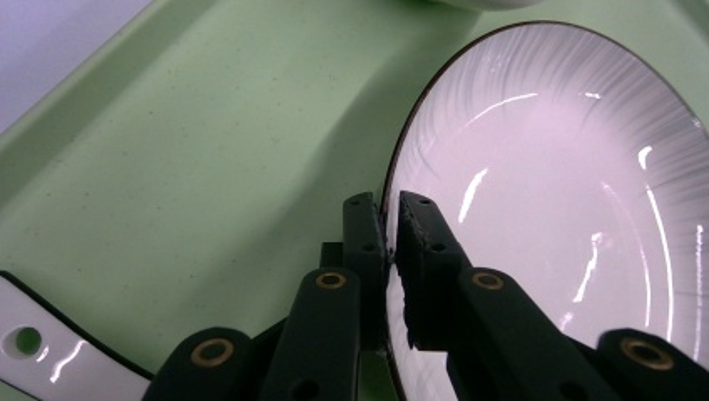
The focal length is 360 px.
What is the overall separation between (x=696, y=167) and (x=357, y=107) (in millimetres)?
158

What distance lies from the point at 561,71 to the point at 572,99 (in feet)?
0.055

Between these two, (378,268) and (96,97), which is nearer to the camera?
(378,268)

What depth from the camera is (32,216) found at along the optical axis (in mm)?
96

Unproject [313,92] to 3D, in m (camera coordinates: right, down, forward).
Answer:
(-0.015, -0.040, 0.133)

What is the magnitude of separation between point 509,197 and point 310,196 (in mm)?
75

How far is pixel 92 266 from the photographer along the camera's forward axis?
0.099 meters

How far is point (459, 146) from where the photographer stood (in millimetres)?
130

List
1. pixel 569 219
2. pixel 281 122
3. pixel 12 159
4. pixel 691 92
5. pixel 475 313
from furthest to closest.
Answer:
pixel 691 92 > pixel 569 219 > pixel 281 122 > pixel 12 159 > pixel 475 313

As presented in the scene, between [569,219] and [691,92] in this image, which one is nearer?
[569,219]

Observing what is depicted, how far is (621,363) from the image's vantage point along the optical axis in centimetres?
5.4

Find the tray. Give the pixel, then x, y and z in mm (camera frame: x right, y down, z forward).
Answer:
(208, 167), at (-46, -10, 115)

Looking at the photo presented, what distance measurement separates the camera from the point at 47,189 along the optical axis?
0.098m

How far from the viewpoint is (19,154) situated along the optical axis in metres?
0.092

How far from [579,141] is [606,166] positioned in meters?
0.019

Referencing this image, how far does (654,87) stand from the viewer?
0.156 m

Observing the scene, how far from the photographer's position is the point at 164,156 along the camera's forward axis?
0.111 metres

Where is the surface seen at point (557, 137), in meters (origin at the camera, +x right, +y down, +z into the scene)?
(0.088, -0.027, 0.156)
